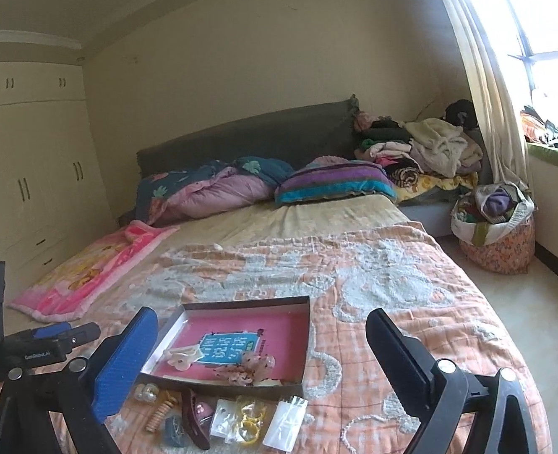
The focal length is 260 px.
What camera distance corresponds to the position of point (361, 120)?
1.905 metres

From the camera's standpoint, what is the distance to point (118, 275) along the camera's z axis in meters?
0.870

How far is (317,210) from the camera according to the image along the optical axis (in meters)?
1.191

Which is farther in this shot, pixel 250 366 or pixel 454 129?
pixel 454 129

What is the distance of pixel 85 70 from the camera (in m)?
2.140

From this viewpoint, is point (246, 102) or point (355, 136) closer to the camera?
point (355, 136)

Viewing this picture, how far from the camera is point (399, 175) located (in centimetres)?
150.0

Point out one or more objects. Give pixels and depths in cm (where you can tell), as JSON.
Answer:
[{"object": "spiral hair tie", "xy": [158, 415]}, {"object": "shallow box", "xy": [306, 333]}, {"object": "dotted pink bow", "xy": [245, 368], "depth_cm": 35.8}, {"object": "brown barrette", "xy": [193, 423], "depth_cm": 26.3}]

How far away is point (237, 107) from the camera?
222.5 cm

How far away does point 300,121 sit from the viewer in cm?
206.0

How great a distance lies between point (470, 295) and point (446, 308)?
0.076m

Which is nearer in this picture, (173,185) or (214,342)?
(214,342)

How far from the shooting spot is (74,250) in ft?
6.701

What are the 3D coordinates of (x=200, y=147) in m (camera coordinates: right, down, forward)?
(-0.713, -0.736, 2.216)

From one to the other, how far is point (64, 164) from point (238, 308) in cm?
276.7

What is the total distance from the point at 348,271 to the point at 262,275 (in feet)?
0.750

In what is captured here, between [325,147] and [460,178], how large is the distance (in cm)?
109.5

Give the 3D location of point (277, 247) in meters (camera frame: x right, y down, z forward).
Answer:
(-0.006, 0.069, 0.855)
